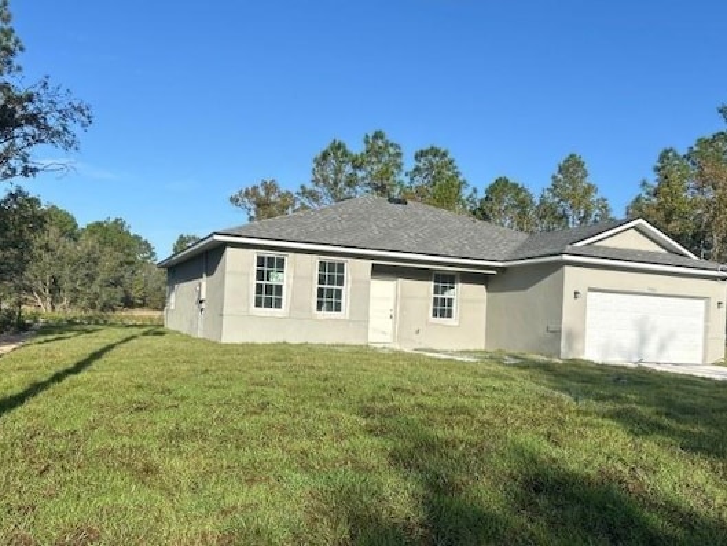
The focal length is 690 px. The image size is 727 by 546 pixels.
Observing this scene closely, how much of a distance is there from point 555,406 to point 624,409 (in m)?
0.86

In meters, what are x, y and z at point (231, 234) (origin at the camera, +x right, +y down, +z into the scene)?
(-3.12, -0.91, 16.39)

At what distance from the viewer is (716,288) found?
18244mm

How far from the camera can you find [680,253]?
63.2 feet

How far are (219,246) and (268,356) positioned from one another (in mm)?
5741

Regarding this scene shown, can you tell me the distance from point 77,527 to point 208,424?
99.5 inches

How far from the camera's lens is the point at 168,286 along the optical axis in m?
29.3

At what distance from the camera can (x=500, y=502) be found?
456 centimetres

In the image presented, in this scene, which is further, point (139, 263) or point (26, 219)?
point (139, 263)

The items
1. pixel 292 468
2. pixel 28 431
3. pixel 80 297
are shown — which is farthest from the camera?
pixel 80 297

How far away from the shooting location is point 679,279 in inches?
704

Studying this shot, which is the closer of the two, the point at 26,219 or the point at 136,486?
the point at 136,486

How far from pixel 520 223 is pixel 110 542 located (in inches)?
1768

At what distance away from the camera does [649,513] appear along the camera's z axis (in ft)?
14.8

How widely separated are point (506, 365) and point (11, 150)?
13.1 m

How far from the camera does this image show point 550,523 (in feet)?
14.0

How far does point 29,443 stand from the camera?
5729mm

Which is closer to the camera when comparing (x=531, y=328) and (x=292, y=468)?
(x=292, y=468)

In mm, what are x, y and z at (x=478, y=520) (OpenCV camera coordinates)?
(716, 1533, 4245)

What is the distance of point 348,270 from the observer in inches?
698

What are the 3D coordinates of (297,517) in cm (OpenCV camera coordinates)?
(-40, 148, 417)

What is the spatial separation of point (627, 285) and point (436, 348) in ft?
17.3

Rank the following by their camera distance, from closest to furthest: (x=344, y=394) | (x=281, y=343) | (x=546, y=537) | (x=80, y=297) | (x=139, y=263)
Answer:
(x=546, y=537)
(x=344, y=394)
(x=281, y=343)
(x=80, y=297)
(x=139, y=263)
